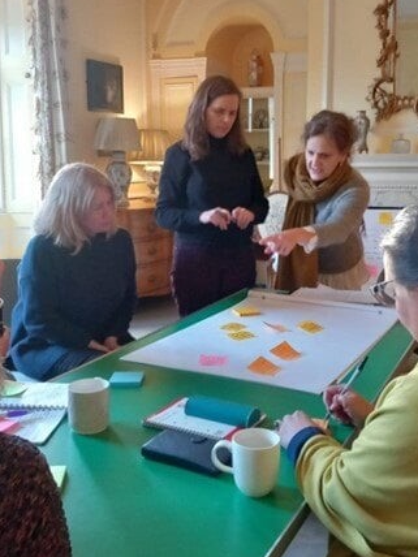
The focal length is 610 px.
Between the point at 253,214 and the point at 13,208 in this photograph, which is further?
the point at 13,208

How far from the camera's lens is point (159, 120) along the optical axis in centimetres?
555

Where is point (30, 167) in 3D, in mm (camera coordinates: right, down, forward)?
(-1233, -774, 4277)

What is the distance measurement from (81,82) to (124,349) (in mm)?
3453

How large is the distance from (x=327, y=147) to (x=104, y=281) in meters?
0.92

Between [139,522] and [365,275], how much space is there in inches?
65.6

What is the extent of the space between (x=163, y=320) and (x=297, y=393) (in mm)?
3203

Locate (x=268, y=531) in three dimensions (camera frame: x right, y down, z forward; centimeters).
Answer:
(9, 37, 91)

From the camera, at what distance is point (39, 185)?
418 centimetres

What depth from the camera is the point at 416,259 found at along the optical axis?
3.26 feet

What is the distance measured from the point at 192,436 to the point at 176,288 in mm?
1290

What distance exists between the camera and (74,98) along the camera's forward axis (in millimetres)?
4560

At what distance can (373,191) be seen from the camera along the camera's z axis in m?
4.45

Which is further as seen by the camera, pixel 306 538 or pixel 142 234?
pixel 142 234

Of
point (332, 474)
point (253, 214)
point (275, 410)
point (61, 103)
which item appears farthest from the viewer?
point (61, 103)

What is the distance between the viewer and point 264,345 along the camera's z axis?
1.68 meters

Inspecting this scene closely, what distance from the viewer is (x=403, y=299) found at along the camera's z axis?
41.5 inches

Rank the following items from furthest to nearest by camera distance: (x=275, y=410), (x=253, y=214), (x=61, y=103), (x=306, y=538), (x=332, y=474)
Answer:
(x=61, y=103)
(x=253, y=214)
(x=306, y=538)
(x=275, y=410)
(x=332, y=474)

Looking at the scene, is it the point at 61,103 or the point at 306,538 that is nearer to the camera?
the point at 306,538

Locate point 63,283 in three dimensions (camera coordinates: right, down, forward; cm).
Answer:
(-47, 1, 200)

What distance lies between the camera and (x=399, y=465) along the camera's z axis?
2.91 feet

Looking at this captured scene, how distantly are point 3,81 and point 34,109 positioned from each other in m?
0.30

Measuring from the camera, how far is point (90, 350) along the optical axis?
75.7 inches
